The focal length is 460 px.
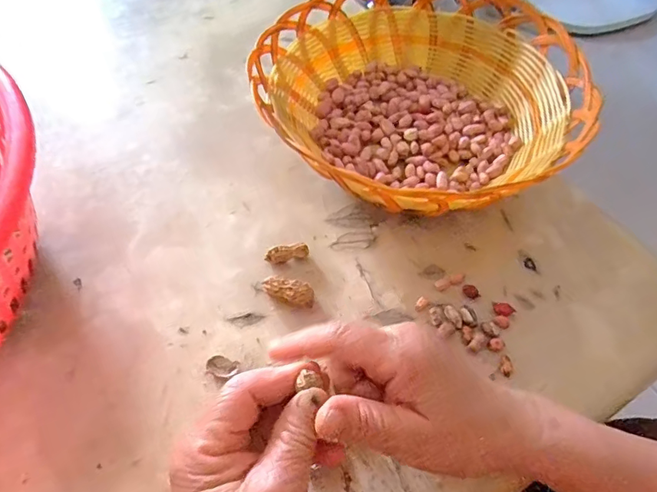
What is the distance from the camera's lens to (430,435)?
0.223m

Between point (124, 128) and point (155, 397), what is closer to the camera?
point (155, 397)

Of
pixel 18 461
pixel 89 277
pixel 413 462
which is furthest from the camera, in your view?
pixel 89 277

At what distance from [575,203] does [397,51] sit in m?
0.220

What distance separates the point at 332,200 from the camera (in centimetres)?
39.8

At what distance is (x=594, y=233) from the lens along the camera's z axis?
0.389 metres

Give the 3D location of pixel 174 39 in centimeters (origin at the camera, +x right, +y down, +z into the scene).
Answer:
(-17.3, -23.2, 51.7)

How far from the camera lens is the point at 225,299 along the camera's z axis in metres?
0.349

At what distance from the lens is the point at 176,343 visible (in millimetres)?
330

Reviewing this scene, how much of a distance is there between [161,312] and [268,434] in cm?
16.8

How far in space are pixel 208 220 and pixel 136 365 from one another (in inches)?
5.01

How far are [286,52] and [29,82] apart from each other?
289mm

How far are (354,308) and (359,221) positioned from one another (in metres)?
0.080

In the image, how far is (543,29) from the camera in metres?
0.395

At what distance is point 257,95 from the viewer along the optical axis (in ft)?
1.125

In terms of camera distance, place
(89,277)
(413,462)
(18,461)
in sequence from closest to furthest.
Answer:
(413,462), (18,461), (89,277)

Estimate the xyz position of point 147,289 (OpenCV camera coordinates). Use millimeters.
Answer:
(-140, 34, 356)

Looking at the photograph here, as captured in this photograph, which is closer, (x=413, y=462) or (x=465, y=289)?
(x=413, y=462)

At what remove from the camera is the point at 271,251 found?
13.94 inches

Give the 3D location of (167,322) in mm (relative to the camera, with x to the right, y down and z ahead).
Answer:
(-119, 57, 340)

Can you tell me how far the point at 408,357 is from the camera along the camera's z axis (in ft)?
0.744

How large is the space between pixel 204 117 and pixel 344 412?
33.8 cm

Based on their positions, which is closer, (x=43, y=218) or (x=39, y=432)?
(x=39, y=432)
